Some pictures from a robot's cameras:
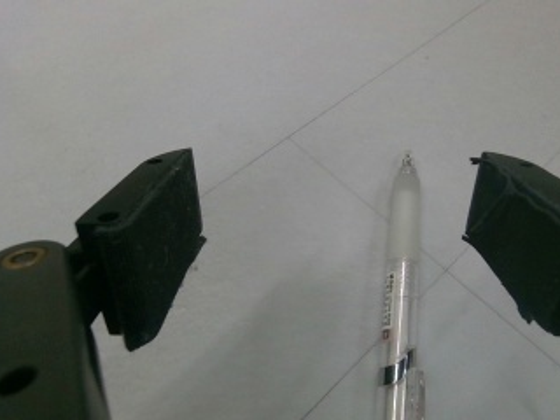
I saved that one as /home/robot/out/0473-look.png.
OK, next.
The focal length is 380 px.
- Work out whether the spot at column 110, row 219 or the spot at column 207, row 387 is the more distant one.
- The spot at column 207, row 387.
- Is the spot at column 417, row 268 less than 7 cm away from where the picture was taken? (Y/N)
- N.
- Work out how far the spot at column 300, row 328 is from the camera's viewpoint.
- Approx. 13.5 cm.
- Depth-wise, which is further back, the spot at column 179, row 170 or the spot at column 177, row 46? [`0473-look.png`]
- The spot at column 177, row 46.
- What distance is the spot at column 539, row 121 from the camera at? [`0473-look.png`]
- Approx. 17.2 cm.
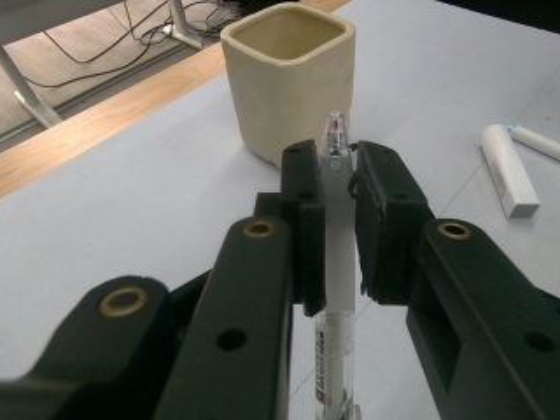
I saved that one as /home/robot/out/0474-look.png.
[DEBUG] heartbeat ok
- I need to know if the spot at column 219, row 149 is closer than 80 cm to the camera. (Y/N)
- Y.
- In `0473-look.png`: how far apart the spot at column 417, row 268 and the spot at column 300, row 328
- Approx. 5.0 cm.
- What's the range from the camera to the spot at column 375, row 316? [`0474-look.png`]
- Approx. 24.3 cm.
